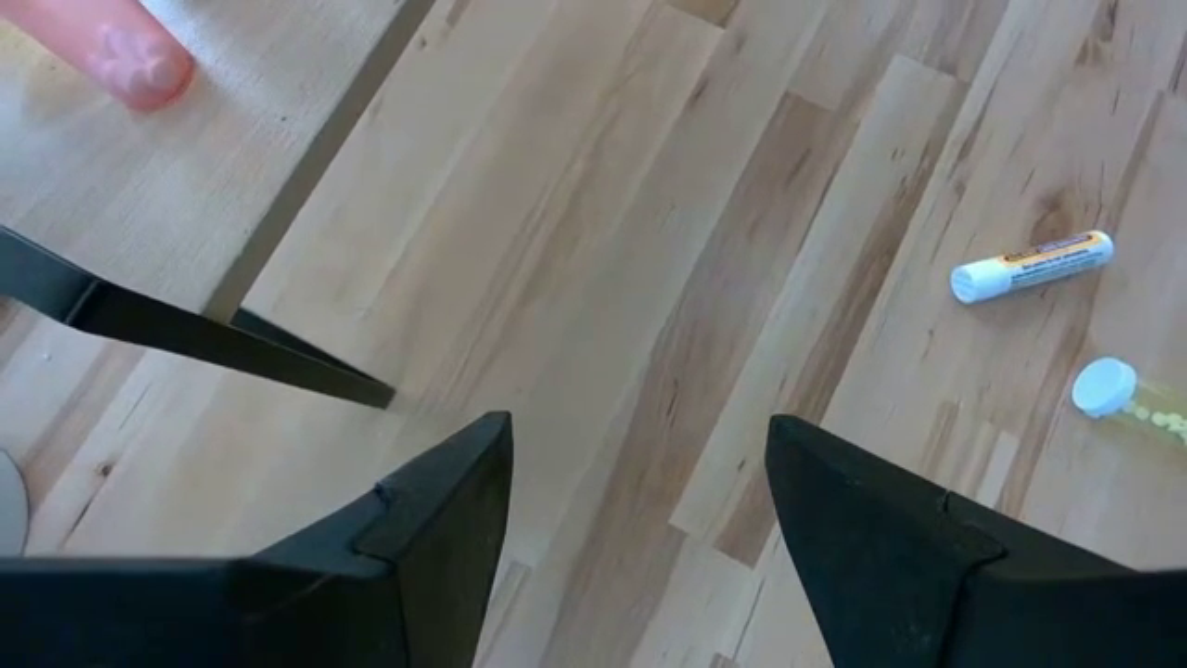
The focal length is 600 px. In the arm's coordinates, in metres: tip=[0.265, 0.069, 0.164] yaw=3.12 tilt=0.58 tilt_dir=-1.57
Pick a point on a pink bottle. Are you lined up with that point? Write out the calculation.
Pink bottle: pixel (104, 36)
Going straight down, the gripper lands at: (626, 464)
Error right in the image: about -0.132 m
Error up in the image: about 0.099 m
Image right, in the arm's axes = (cos(yaw), sin(yaw)) = (cos(3.12), sin(3.12)) = (-1.000, 0.022)
Image up, in the arm's axes = (-sin(yaw), cos(yaw)) = (-0.022, -1.000)
Move = error right * image right + error up * image up = -0.132 * (-1.000, 0.022) + 0.099 * (-0.022, -1.000) = (0.130, -0.102) m
Goal = tip + move = (0.265, 0.069) + (0.130, -0.102) = (0.395, -0.033) m
Distance to move = sqrt(0.130^2 + (-0.102)^2) = 0.165 m
Lined up (within 0.02 m)? 0.165 >= 0.02, so no
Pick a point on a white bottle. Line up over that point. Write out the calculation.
White bottle: pixel (991, 277)
Going straight down, the gripper lands at: (626, 464)
Error right in the image: about 0.172 m
Error up in the image: about 0.086 m
Image right, in the arm's axes = (cos(yaw), sin(yaw)) = (cos(3.12), sin(3.12)) = (-1.000, 0.022)
Image up, in the arm's axes = (-sin(yaw), cos(yaw)) = (-0.022, -1.000)
Move = error right * image right + error up * image up = 0.172 * (-1.000, 0.022) + 0.086 * (-0.022, -1.000) = (-0.174, -0.082) m
Goal = tip + move = (0.265, 0.069) + (-0.174, -0.082) = (0.091, -0.013) m
Distance to move = sqrt((-0.174)^2 + (-0.082)^2) = 0.192 m
Lined up before moving (within 0.02 m)? 0.192 >= 0.02, so no
